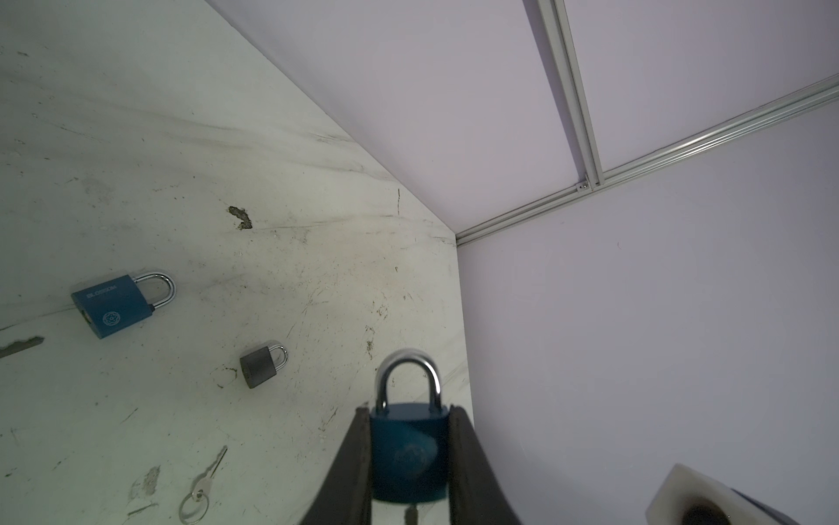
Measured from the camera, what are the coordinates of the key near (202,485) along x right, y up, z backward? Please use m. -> (-0.184, -0.186, -0.259)
